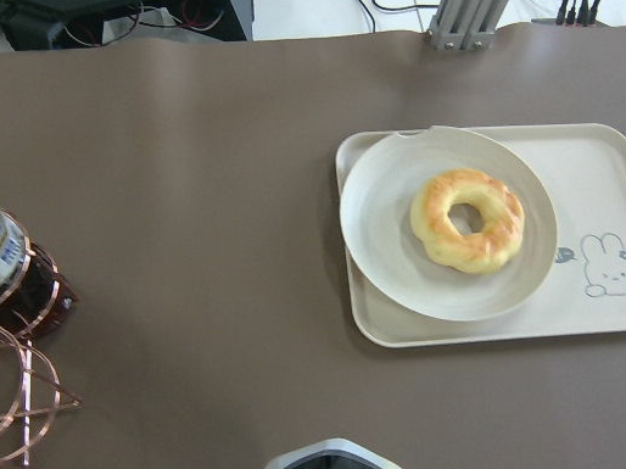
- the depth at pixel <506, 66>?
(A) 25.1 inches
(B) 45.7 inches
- (A)
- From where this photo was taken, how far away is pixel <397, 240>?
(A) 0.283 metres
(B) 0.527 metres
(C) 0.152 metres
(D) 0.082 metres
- (B)
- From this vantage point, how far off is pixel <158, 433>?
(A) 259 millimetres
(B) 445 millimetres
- (B)
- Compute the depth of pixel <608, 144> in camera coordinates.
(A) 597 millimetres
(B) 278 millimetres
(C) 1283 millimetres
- (A)
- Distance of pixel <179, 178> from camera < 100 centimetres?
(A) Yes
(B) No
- (A)
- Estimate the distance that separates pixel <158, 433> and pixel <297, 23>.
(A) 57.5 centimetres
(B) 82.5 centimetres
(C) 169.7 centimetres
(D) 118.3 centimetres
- (A)
